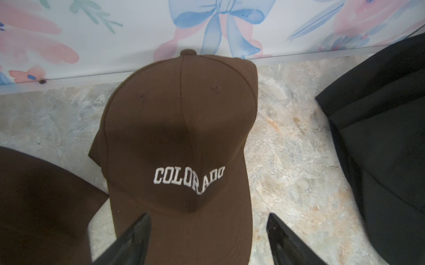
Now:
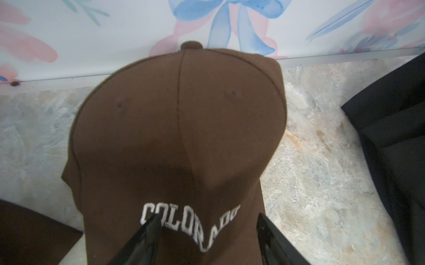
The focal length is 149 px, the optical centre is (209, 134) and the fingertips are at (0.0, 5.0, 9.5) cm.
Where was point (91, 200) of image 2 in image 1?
[118, 166]
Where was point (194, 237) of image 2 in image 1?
[192, 187]
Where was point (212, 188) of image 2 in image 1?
[205, 153]
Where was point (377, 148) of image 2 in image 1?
[338, 130]
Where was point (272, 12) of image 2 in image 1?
[255, 19]
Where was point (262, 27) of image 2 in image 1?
[248, 31]
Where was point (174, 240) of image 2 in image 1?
[179, 191]
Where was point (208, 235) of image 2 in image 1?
[202, 182]
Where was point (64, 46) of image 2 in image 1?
[84, 50]
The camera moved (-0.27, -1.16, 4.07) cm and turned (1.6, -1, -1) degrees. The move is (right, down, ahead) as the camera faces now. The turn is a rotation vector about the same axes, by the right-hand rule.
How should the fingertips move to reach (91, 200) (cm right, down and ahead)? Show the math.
Match in image 1: (118, 166)
Lens distortion: small, but non-square pixels can throw off triangulation
Estimated depth: about 10.6 cm
Right of the camera: about -8.5 cm
Down from the camera: about 4.4 cm
Offset = (right, down, depth) - fingertips = (-8.5, 4.4, 10.6) - (0.0, 5.0, 9.5) = (-8.5, -0.6, 1.1) cm
Between the fingers? no
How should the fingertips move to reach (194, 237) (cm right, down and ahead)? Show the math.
Match in image 1: (192, 187)
Lens distortion: small
Without the rotation = (192, 187) rotated by (-1.6, 1, 1) degrees = (194, 191)
Shift in y = 191 - 237 = -46 px
Pixels from centre = 191 - 134 = 57 px
Depth = (focal length * move down - pixels from centre * move ahead) / shift = (149 * (-1.16) - 57 * 4.07) / (-46) = (-172.84 - 231.99) / (-46) = -404.83 / (-46) = 8.8 cm
Right of the camera: about -0.9 cm
Down from the camera: about 5.8 cm
Offset = (right, down, depth) - fingertips = (-0.9, 5.8, 8.8) - (0.0, 5.0, 9.5) = (-0.9, 0.8, -0.7) cm
Between the fingers? yes
